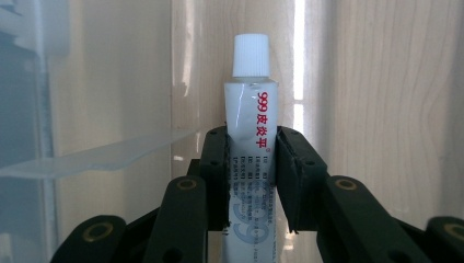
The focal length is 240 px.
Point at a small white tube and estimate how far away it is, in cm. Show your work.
Position in the image: (248, 243)
Edges: (230, 148), (274, 148)
Apparent size = 274 − 230 = 44 px
Physical size ≈ 1.7 cm
Depth = focal length × physical size ÷ apparent size = 240 × 1.7 ÷ 44 = 9.3 cm
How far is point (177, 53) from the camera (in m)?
0.142
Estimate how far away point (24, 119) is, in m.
0.151
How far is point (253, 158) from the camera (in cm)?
9.3
